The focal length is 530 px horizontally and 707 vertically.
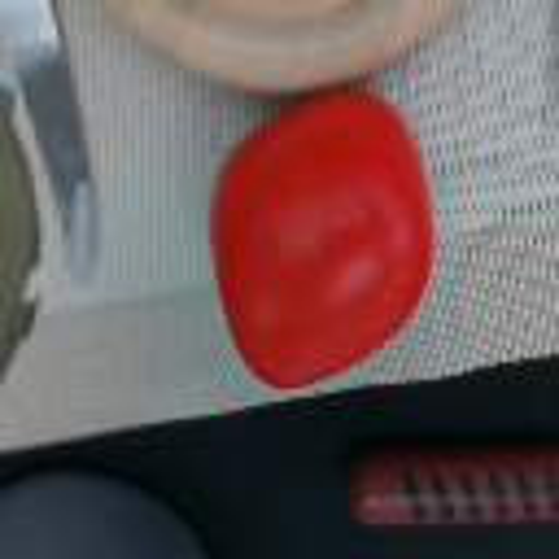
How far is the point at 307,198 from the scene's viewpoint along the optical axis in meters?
0.12

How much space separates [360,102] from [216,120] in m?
0.04

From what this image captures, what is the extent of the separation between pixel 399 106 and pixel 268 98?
0.04 metres

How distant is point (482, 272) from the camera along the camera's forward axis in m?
0.17

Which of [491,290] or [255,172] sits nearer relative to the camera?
[255,172]

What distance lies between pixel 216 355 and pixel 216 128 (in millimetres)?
60

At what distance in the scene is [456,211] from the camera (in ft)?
0.52

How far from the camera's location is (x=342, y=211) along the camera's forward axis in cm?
12.2

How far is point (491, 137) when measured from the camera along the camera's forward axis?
0.15 meters

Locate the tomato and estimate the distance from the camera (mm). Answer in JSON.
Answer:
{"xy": [325, 238], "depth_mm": 123}

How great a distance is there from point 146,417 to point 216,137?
83mm

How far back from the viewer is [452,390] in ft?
0.62

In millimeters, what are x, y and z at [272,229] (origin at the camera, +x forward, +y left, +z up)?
(123, 1, 10)

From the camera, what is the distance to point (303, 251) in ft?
0.40

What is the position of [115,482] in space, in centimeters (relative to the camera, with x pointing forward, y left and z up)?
(19.8, 6.0, -5.5)

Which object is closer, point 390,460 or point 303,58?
point 303,58

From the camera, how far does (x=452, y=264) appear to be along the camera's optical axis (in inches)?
6.56
